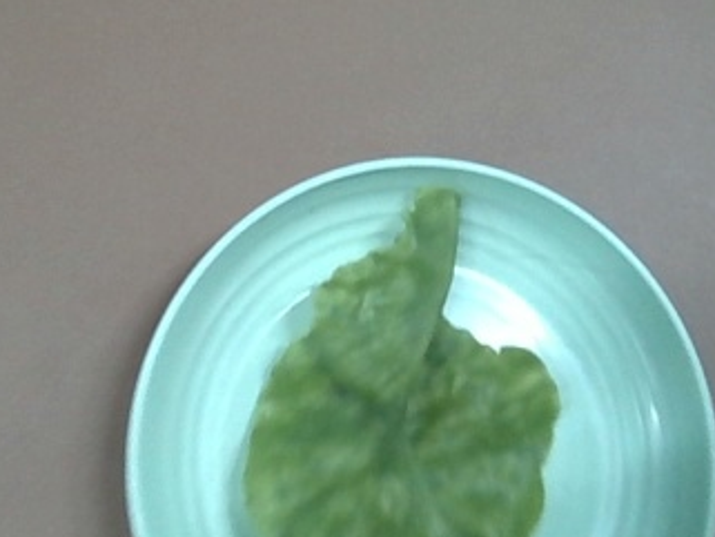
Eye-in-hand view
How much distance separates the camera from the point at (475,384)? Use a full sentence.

The point at (475,384) is at a depth of 293 mm.

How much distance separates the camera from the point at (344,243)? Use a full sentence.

The point at (344,243) is at a depth of 290 mm.

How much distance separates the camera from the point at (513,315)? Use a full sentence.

The point at (513,315) is at a depth of 307 mm.

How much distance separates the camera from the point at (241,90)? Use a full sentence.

The point at (241,90) is at a depth of 314 mm.

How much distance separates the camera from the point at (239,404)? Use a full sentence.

The point at (239,404) is at a depth of 281 mm.

